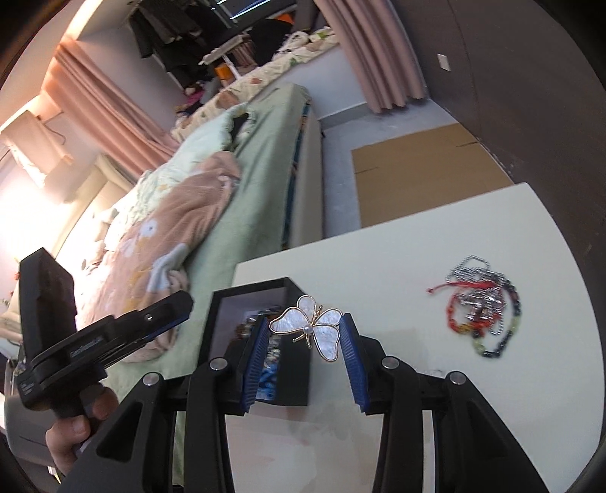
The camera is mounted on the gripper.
please estimate depth for the spot at pixel (317, 362)
21.7 cm

At what distance from the camera does the spot at pixel (436, 210) appear?
23.9 cm

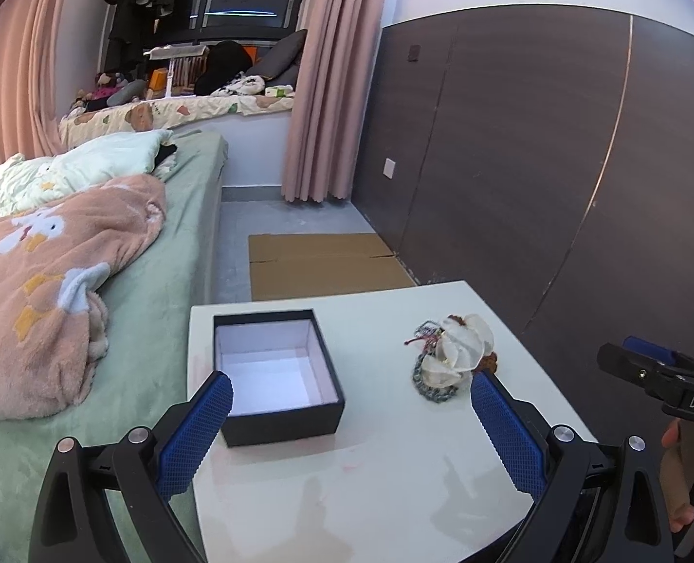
please estimate depth for the spot at pixel (285, 168)
160.6 cm

At what distance from the camera does the spot at pixel (299, 378) appear?
30.5 cm

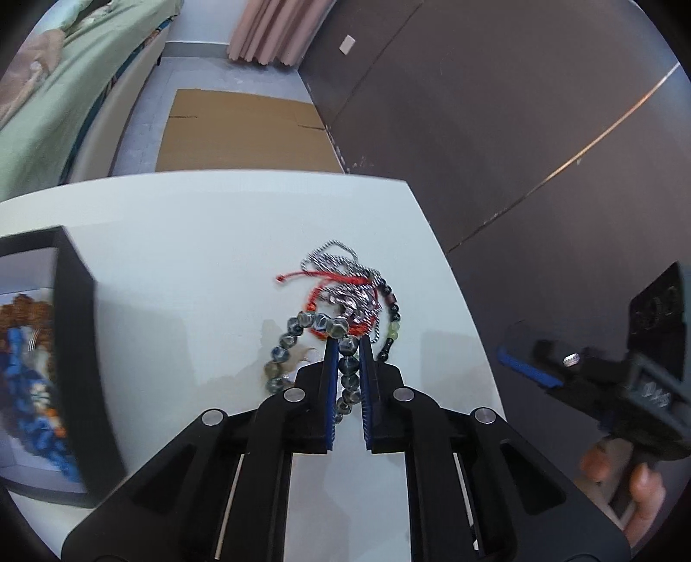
please estimate depth for the spot at pixel (492, 154)
51.2 cm

At what distance from the camera does the spot at pixel (142, 347) appear?
11.2 cm

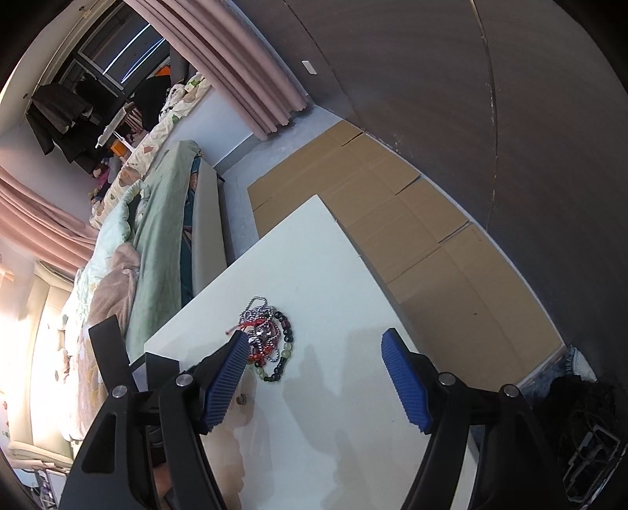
please estimate depth for the spot at pixel (241, 132)
146.1 cm

At what distance from the camera does the spot at pixel (193, 312) appear?
33.5 cm

